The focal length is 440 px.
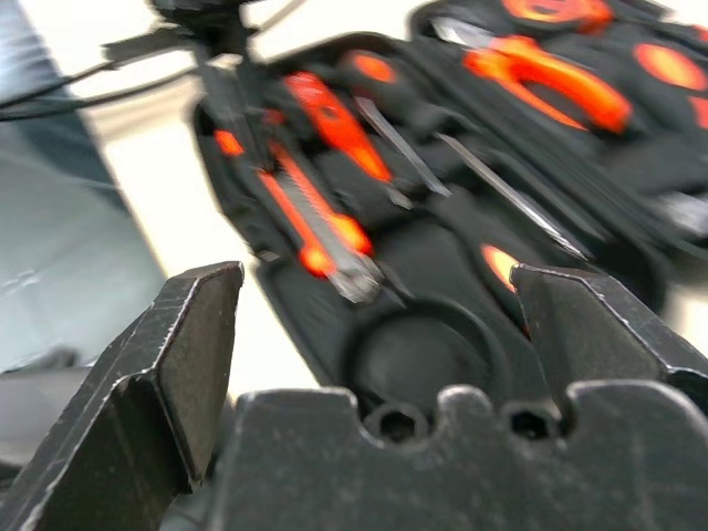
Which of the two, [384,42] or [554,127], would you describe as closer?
[554,127]

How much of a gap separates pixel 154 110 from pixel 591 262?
276mm

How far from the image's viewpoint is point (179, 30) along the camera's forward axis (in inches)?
8.73

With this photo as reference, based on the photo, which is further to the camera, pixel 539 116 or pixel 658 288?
pixel 539 116

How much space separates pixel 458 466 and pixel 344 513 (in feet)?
0.04

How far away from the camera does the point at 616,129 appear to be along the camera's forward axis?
230 mm

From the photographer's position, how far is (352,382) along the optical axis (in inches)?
6.62

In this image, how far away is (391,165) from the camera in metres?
0.23

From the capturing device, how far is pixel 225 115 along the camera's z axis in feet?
0.71

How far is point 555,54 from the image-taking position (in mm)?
256

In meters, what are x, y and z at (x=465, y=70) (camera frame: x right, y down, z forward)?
(0.067, -0.112, 0.252)

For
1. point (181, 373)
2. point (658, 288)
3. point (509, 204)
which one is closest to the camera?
point (181, 373)

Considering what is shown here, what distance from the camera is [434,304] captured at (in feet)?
0.58

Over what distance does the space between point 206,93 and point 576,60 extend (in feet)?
0.68

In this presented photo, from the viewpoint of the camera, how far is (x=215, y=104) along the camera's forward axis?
219 mm

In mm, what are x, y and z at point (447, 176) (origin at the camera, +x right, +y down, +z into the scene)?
(49, -44, 218)

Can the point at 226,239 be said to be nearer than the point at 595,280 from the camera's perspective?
No

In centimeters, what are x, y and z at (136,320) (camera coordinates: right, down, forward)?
(-3.3, 0.8, 6.7)

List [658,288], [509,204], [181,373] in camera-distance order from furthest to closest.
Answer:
[509,204]
[658,288]
[181,373]

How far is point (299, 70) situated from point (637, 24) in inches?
8.09

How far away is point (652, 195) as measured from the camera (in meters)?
0.20

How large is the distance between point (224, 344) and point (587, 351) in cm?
6.6

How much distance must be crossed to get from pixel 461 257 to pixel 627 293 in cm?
11.7
